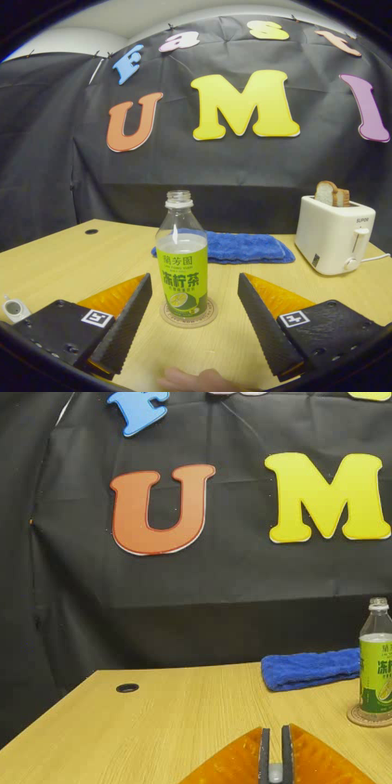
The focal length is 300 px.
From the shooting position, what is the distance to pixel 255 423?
29.18 inches

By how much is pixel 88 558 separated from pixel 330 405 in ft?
2.911

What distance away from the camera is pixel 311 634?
68.7cm

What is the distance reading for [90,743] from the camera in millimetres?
375

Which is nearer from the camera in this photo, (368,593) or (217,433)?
(368,593)

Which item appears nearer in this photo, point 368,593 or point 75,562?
point 368,593

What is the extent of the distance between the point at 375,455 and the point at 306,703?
768 mm

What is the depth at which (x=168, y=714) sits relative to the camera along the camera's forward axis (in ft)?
1.542

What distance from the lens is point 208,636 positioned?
0.736 metres

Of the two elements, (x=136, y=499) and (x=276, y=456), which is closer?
(x=276, y=456)

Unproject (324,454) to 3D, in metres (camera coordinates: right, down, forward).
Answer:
(0.328, -0.431, 0.691)

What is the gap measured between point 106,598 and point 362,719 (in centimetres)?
68.8

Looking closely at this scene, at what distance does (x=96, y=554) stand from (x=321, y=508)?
0.620m

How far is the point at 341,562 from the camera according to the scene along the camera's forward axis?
67.1 cm

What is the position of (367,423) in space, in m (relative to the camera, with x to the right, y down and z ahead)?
(0.474, -0.598, 0.665)

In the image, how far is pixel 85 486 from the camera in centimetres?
82.6

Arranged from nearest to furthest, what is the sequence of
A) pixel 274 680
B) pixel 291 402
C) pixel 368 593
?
pixel 274 680 < pixel 368 593 < pixel 291 402

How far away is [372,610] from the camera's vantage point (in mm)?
348

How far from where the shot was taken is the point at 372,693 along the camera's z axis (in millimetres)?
332

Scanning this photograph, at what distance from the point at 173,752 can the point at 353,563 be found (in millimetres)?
629

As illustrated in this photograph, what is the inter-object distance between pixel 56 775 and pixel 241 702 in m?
0.352

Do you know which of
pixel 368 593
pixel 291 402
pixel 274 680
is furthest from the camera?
pixel 291 402

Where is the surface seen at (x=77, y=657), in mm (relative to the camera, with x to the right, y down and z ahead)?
(-368, 223, 827)
